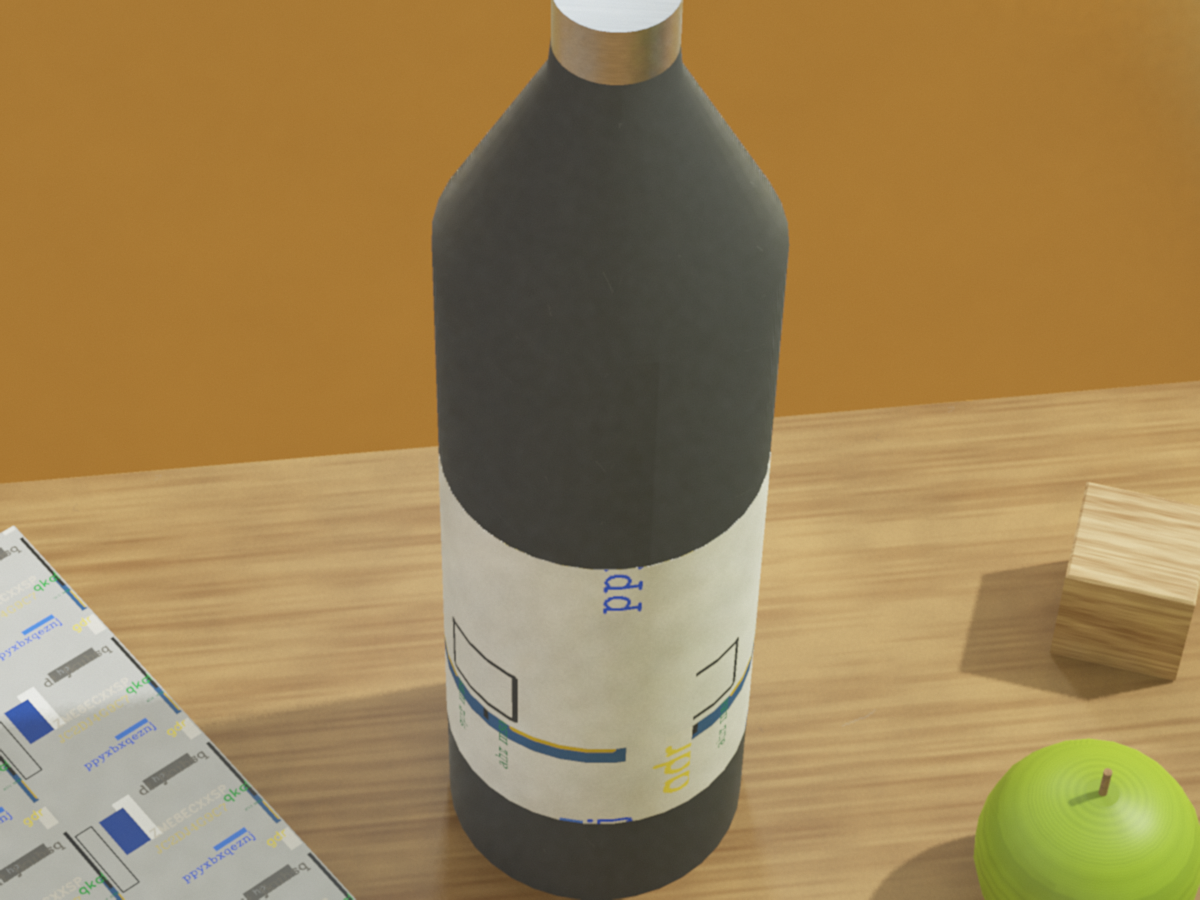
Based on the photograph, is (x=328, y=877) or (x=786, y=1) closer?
(x=328, y=877)

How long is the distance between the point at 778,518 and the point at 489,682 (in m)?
0.185

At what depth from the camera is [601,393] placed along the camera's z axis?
0.741 meters

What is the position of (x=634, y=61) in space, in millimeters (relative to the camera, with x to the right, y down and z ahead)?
(8, -88, 700)

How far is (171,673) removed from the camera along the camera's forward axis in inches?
37.81

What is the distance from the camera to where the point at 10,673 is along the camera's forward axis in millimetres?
938

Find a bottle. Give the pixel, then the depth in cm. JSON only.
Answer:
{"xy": [604, 459], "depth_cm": 75.9}

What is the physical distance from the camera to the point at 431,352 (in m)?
1.425

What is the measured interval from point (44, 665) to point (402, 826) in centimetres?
12.0

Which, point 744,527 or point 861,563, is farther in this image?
point 861,563

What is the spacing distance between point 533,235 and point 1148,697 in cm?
32.4

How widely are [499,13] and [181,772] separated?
461mm

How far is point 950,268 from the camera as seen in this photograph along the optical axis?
142.7 centimetres

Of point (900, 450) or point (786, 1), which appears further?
point (786, 1)

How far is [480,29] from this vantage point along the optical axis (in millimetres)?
1281

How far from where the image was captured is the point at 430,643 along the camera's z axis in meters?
0.970

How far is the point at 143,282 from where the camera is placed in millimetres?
1367

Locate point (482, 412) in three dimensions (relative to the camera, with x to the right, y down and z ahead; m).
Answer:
(-0.029, -0.009, 0.765)
